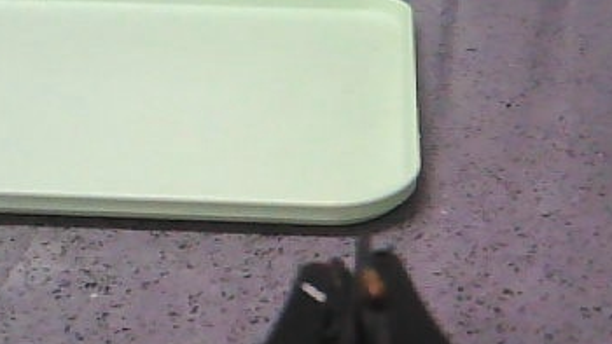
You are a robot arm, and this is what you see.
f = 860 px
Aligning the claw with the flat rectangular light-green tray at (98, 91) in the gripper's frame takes 0.120 meters left and 0.077 meters down.
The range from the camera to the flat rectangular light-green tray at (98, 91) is 0.420 meters.
